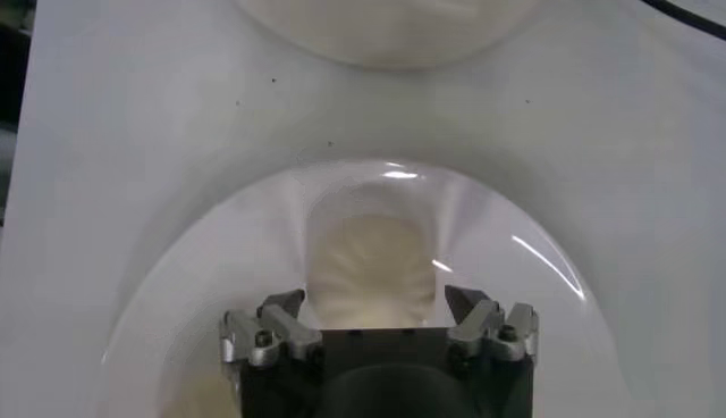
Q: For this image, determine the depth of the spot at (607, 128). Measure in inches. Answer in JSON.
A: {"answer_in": 11.5}
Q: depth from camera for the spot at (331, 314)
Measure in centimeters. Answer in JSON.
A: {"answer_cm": 24.0}
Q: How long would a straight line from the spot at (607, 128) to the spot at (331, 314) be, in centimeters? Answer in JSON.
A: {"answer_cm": 25.5}
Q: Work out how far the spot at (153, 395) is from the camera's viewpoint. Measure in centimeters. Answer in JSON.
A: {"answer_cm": 21.9}
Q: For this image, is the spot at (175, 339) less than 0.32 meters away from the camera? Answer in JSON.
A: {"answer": true}
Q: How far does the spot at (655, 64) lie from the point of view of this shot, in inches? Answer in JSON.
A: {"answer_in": 12.0}
